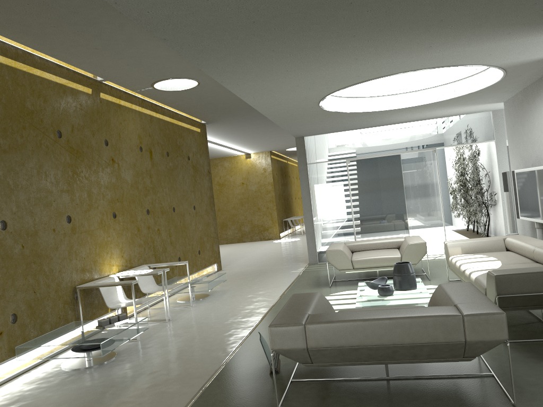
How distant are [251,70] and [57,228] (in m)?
2.79

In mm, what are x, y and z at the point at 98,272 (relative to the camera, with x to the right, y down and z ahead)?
(-2185, 869, 5954)

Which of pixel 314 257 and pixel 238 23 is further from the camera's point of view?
pixel 314 257

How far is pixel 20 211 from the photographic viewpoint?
15.6ft

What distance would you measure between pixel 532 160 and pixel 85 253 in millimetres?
6569

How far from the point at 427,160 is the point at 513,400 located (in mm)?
7035

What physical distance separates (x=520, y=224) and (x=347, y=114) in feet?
11.8

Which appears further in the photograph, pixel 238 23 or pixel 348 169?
pixel 348 169

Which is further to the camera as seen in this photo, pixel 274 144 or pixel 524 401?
pixel 274 144

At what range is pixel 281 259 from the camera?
11.3 metres

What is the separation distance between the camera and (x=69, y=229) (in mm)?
5469

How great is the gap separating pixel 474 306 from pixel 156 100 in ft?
20.7

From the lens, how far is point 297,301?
3726 millimetres

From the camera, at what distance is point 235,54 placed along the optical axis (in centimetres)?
409

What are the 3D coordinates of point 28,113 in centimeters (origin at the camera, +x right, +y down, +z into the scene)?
(-259, -96, 501)

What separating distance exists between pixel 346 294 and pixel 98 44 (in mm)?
4407

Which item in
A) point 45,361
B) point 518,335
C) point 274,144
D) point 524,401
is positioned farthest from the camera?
point 274,144

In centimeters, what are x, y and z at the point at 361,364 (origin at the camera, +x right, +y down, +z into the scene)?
(61, 109, 318)

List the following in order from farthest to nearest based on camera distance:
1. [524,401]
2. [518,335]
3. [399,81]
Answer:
[399,81] > [518,335] > [524,401]

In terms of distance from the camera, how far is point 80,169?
19.1ft

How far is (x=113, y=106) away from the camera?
6754mm

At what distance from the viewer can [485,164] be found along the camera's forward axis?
33.0 feet

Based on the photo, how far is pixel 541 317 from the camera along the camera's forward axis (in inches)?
178
